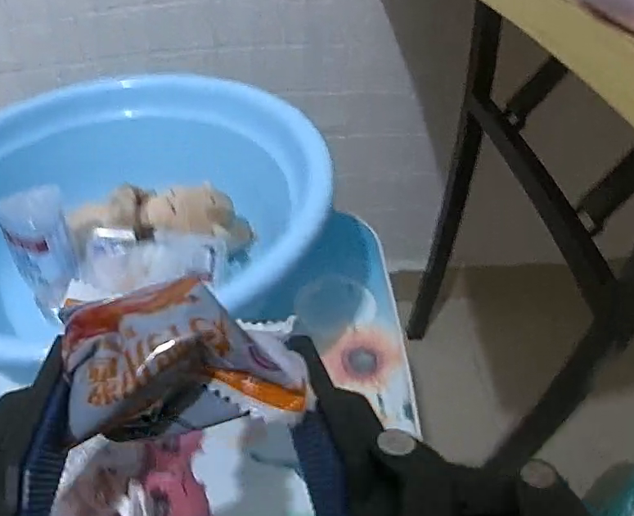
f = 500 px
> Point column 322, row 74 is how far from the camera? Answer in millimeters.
704 mm
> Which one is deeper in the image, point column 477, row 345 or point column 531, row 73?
point column 477, row 345
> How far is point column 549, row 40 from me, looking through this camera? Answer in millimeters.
184 mm
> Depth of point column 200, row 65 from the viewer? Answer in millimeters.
672 mm
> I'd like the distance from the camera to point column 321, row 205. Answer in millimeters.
219 mm
